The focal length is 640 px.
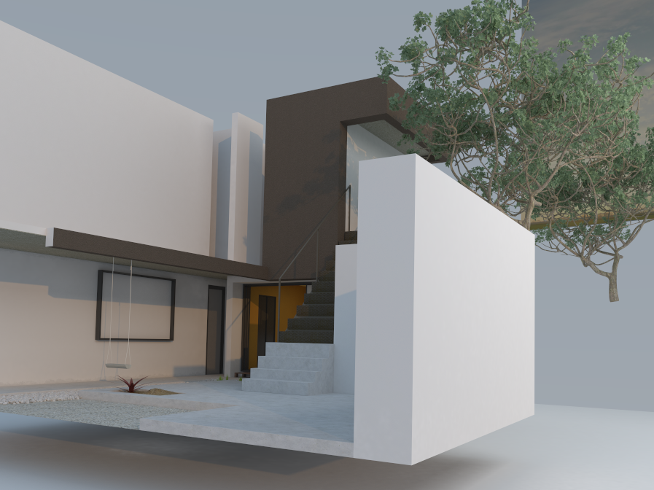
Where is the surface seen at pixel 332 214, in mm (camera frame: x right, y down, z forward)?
(111, -576, 12502)

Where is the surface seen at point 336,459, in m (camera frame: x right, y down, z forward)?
(0.13, 2.79, 8.21)

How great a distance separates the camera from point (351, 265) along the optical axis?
9.73 meters

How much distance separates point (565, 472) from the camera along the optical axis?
25.5 feet

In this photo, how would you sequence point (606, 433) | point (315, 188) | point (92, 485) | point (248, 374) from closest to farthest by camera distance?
point (92, 485), point (606, 433), point (315, 188), point (248, 374)

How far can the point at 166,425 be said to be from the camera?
5903 millimetres

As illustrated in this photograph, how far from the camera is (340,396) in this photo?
29.5 ft

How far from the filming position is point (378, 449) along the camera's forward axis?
4.84m

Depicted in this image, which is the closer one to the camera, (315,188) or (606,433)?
(606,433)

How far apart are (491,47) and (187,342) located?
27.7 ft

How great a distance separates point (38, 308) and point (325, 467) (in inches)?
231

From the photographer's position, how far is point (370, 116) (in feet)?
40.7

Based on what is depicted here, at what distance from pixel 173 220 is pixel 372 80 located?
4.95 meters

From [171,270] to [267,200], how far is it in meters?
2.43

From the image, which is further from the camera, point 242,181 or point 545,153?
point 242,181

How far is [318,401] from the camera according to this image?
8176 mm

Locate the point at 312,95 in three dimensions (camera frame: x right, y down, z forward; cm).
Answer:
(-29, -297, 1311)

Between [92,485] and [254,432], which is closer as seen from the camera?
[254,432]

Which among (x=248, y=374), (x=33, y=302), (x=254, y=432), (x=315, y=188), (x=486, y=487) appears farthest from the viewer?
(x=248, y=374)

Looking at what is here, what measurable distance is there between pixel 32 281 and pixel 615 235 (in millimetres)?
13407

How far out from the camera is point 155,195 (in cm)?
1316

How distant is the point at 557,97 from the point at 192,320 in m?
8.37

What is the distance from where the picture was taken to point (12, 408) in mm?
7482
